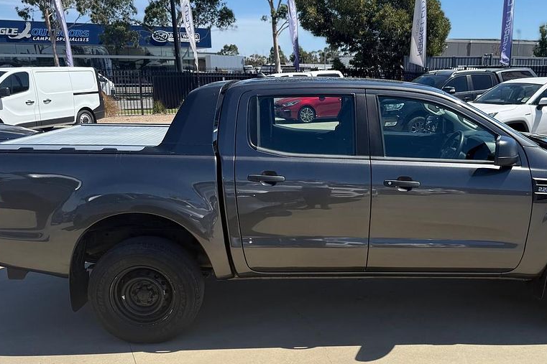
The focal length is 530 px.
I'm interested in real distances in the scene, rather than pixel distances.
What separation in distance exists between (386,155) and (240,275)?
1.32 meters

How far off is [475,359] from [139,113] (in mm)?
20179

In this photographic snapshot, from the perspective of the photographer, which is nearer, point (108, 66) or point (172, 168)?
point (172, 168)

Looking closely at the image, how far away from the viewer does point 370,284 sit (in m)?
4.74

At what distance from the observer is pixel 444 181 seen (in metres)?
3.47

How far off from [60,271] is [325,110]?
2.12 metres

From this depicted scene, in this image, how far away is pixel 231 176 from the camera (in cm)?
358

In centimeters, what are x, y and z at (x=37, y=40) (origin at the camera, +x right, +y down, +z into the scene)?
(-2124, -1285, 5125)

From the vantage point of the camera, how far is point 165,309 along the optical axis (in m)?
3.76

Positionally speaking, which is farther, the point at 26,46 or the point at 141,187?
the point at 26,46

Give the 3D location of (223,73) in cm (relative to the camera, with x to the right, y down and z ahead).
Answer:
(-247, -550, 2750)

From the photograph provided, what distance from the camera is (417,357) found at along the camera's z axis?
3.46 metres

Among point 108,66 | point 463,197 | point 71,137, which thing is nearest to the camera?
point 463,197

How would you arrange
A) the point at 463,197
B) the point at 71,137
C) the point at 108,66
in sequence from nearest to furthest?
the point at 463,197 → the point at 71,137 → the point at 108,66

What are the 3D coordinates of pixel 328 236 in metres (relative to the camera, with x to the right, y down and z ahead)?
(0.38, 0.37, 3.59)

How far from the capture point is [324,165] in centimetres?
356

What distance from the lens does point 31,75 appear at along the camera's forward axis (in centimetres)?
1353

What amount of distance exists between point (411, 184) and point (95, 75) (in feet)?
43.6

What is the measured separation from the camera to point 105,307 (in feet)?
12.3

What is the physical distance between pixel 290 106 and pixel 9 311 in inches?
110

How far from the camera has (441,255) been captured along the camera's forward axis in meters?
3.56

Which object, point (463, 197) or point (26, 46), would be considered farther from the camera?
point (26, 46)

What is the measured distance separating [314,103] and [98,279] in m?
1.90
